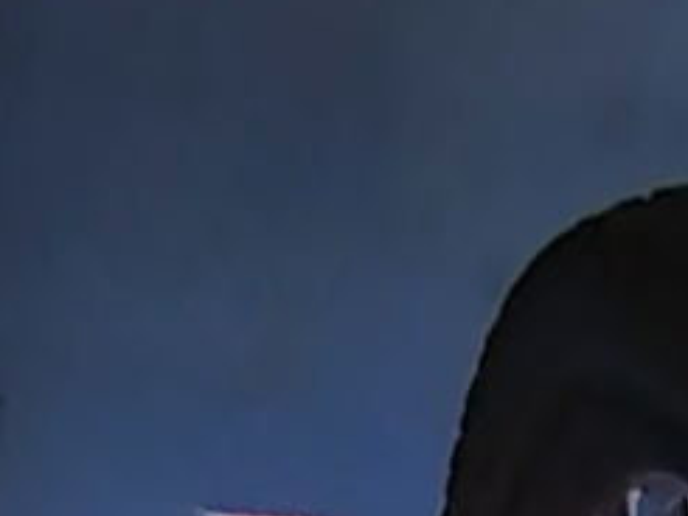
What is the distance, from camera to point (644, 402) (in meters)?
0.41

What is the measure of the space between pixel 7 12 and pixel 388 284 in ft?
1.40

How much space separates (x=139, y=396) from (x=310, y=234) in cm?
26.9

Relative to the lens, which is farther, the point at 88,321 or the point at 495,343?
the point at 88,321

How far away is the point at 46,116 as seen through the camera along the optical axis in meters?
1.49

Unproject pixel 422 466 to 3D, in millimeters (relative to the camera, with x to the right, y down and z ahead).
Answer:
(65, 174, 1425)

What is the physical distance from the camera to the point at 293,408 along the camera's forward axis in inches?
57.41

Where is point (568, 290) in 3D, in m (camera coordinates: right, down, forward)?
(0.060, 0.009, 0.461)

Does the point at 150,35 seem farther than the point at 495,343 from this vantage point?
Yes

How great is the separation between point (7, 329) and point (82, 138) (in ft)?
0.67

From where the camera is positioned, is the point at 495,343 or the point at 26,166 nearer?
the point at 495,343

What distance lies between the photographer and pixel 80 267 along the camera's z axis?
1.52m

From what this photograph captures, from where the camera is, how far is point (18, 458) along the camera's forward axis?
158.0 cm

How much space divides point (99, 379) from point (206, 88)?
0.991ft

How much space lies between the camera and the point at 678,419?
38.7 centimetres

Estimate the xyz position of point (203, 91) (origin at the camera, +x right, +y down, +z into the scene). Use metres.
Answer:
(-0.113, -0.134, 1.393)

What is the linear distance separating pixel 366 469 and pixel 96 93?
39.1 cm

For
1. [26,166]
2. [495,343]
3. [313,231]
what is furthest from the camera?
[26,166]

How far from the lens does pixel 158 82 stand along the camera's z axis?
1419 millimetres

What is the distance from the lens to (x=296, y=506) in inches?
59.38

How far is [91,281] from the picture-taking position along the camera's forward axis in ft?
4.95

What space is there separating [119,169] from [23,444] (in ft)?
0.95

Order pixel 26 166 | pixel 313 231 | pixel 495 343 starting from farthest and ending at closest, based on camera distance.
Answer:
pixel 26 166
pixel 313 231
pixel 495 343
